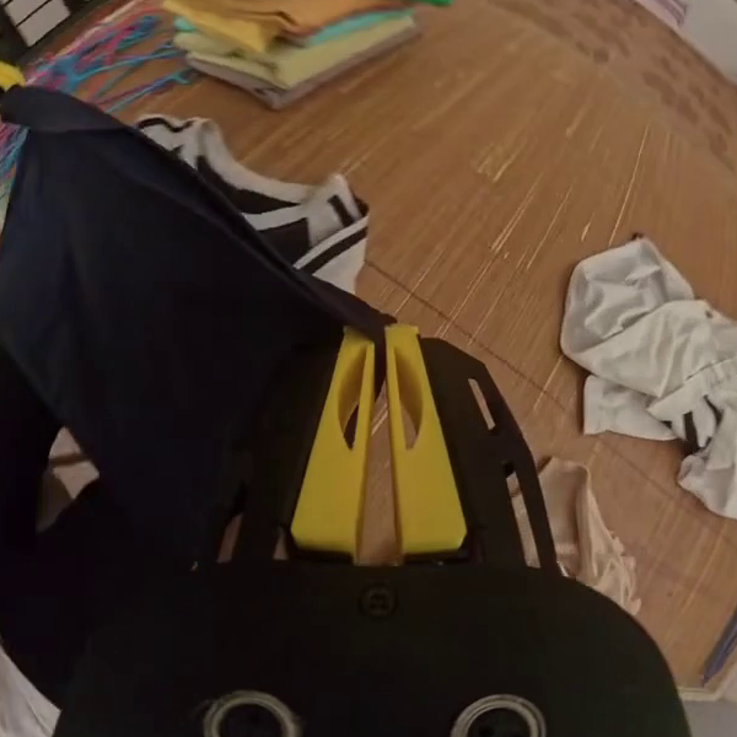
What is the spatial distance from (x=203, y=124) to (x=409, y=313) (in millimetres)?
366

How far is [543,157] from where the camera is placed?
1.327 ft

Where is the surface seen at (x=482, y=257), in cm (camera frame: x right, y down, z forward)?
(13.3, -12.8, 37.4)

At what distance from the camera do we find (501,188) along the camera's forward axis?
1.283 feet

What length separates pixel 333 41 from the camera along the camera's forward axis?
0.32m

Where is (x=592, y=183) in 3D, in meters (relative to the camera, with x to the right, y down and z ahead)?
(0.342, -0.272, 0.405)

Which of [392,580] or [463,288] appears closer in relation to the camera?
[392,580]

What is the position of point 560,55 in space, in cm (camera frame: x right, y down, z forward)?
(40.0, -63.1, 45.1)

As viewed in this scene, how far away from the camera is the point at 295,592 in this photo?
4.9 cm

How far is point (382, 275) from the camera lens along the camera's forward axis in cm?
36.0

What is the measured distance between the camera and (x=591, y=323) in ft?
1.12

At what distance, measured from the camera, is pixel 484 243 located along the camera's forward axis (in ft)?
1.24

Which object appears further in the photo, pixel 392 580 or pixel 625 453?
pixel 625 453

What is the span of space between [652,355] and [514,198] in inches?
10.40

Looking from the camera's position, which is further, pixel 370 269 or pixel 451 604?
pixel 370 269

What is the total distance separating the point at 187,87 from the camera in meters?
0.39

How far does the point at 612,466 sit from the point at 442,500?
413 millimetres

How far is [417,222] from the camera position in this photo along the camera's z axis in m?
0.37

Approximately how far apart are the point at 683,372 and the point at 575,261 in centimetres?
20.5

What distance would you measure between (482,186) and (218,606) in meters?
0.47

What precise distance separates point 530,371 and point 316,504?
1.146 feet
